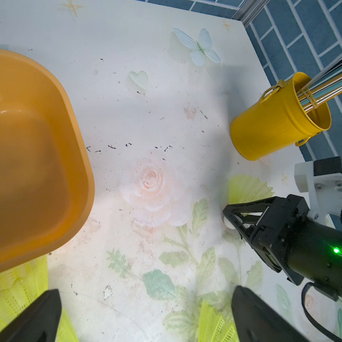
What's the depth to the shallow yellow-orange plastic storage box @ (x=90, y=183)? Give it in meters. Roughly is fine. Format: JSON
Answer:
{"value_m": 0.17}
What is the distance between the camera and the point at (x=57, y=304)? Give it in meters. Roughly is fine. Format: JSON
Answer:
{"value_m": 0.08}
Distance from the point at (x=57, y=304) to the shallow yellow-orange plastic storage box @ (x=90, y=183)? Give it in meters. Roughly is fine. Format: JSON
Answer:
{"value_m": 0.11}
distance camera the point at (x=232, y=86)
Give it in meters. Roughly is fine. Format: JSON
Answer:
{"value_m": 0.45}
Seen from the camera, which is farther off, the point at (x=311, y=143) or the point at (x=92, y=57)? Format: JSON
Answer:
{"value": "point at (x=311, y=143)"}
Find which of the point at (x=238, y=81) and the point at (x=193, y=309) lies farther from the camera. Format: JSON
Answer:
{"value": "point at (x=238, y=81)"}
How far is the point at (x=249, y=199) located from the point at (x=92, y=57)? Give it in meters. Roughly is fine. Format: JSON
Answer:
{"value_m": 0.34}
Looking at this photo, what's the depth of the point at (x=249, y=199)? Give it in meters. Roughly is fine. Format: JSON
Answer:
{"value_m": 0.37}
